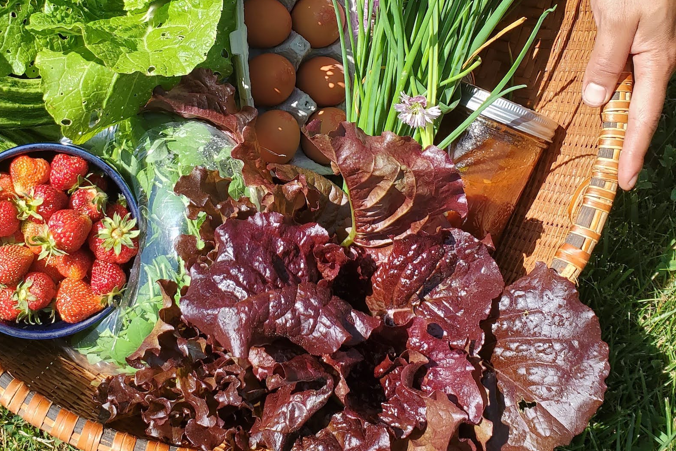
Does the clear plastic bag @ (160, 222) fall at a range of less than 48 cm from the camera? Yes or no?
No
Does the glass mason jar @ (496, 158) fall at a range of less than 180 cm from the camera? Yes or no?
Yes
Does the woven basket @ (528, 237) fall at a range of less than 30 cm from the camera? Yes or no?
No
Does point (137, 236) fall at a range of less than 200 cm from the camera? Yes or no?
Yes
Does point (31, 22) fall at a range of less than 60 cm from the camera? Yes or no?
No
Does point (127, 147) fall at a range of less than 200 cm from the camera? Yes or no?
Yes
